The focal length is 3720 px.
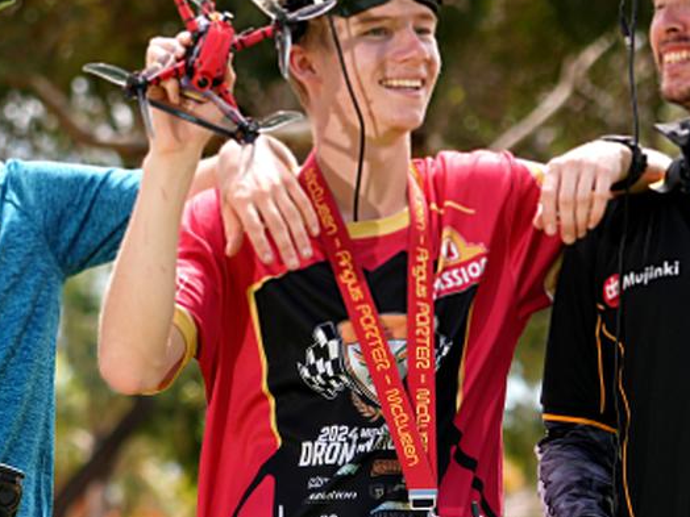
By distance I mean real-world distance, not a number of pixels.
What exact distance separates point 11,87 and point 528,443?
2054 cm

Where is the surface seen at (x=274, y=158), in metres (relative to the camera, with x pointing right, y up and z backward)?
(-0.16, 0.23, -8.49)

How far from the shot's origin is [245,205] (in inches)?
328

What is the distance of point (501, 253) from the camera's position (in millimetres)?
9020

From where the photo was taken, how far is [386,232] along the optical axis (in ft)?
28.9

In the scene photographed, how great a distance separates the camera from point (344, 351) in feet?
27.7

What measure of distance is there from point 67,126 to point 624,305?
18552 mm

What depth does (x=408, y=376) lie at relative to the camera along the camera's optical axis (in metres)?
8.27

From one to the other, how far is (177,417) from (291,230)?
26.7 metres

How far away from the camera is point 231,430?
8517mm

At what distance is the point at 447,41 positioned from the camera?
23.5 meters

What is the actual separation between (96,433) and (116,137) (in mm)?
50811

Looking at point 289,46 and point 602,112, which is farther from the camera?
point 602,112

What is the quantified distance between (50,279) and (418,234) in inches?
38.2

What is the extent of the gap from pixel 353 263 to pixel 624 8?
1951mm

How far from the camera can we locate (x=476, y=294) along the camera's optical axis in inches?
347

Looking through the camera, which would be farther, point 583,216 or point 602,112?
point 602,112

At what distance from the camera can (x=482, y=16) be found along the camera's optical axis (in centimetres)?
2408

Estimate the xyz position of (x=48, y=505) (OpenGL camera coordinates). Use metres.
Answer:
(-0.71, -0.59, -8.89)

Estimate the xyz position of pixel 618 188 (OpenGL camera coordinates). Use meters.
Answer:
(0.66, 0.17, -8.93)
